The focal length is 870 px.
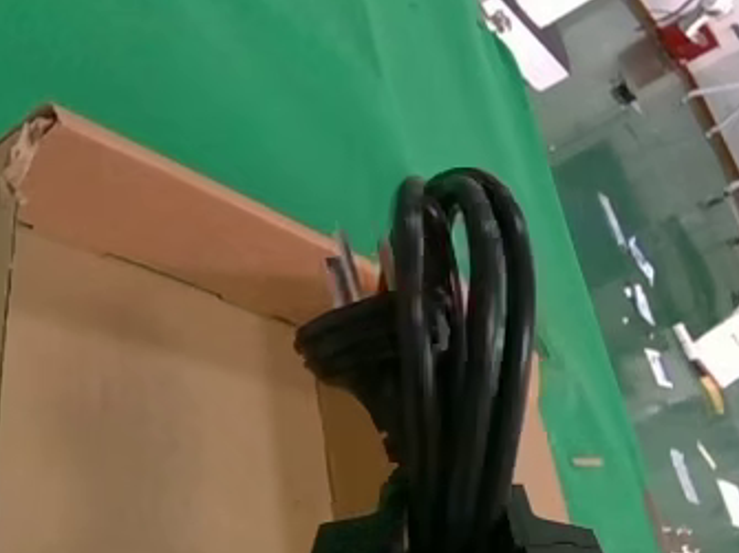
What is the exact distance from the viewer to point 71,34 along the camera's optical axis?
348 millimetres

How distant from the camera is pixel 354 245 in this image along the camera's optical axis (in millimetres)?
465

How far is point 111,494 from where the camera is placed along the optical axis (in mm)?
278

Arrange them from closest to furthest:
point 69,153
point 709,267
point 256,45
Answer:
1. point 69,153
2. point 256,45
3. point 709,267

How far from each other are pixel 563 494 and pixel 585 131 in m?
3.749

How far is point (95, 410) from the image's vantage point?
285 mm

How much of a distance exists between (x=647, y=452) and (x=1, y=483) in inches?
113.71

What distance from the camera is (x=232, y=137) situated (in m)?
0.412

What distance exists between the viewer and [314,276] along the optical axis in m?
0.358

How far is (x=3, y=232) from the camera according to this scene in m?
0.240

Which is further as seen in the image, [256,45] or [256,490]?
[256,45]

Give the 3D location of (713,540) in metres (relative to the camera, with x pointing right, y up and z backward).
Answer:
(1.198, -0.917, -3.038)

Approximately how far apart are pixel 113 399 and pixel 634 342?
320.3 cm

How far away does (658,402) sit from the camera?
3207 mm

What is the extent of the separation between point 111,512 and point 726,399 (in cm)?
407.9

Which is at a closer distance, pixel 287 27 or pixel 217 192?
pixel 217 192

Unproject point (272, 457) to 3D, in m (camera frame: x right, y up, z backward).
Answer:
(-0.037, -0.069, -0.346)

